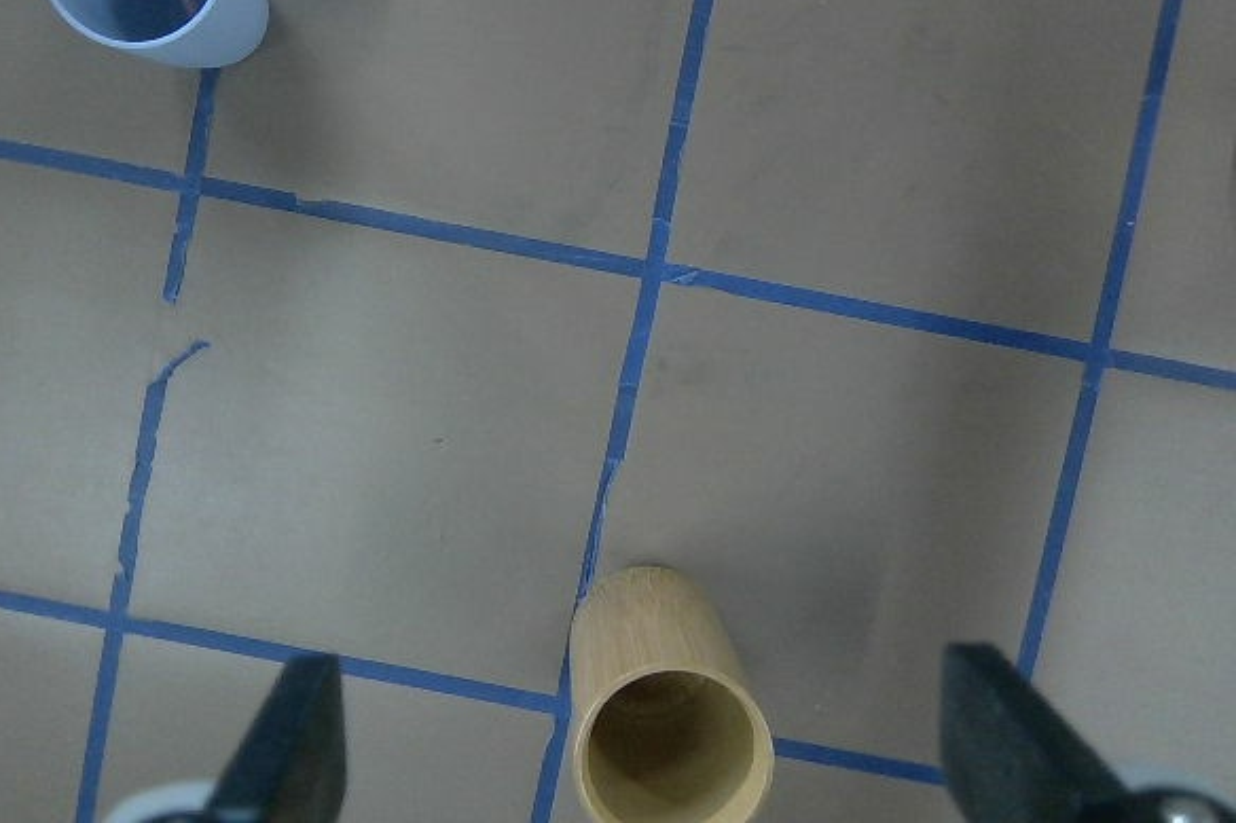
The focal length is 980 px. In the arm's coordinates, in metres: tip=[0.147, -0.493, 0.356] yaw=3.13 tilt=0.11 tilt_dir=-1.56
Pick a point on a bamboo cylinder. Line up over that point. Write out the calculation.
Bamboo cylinder: at (674, 747)
Where the gripper would land: (591, 427)
Offset right in the picture ~ 0.036 m
Offset up in the picture ~ -0.153 m
Picture right, in the arm's axes = (cos(yaw), sin(yaw)) = (cos(3.13), sin(3.13)) = (-1.000, 0.012)
Picture up, in the arm's axes = (-sin(yaw), cos(yaw)) = (-0.012, -1.000)
Move = offset right * picture right + offset up * picture up = 0.036 * (-1.000, 0.012) + (-0.153) * (-0.012, -1.000) = (-0.034, 0.153) m
Target = tip + move = (0.147, -0.493) + (-0.034, 0.153) = (0.113, -0.340) m
Distance to move = sqrt((-0.034)**2 + 0.153**2) = 0.157 m
Lined up already (within 0.02 m)? 0.157 >= 0.02, so no
